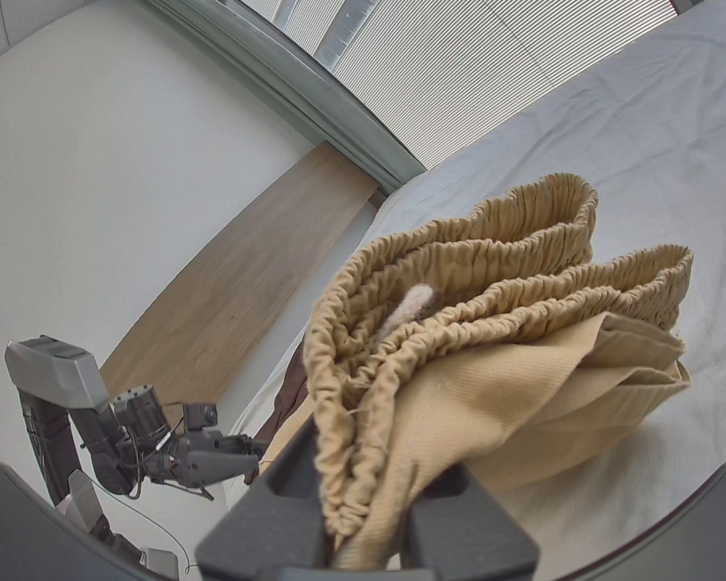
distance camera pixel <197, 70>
About 99.8 centimetres

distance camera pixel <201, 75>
About 100.9 centimetres

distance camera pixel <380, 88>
About 105.2 centimetres

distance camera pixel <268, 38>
About 89.5 centimetres

